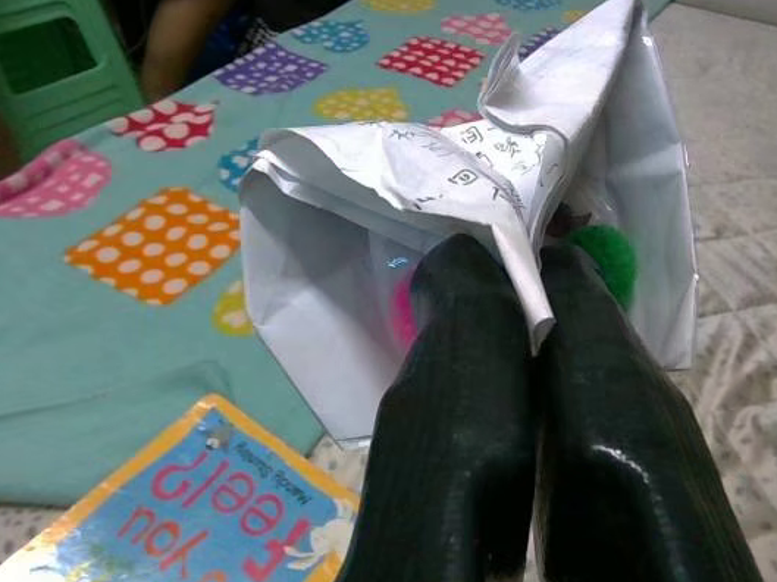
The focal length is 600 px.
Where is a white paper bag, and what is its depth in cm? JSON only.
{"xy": [348, 202], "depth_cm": 10.9}
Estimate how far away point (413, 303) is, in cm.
9.9
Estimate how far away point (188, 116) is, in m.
0.747
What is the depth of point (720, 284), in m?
0.583
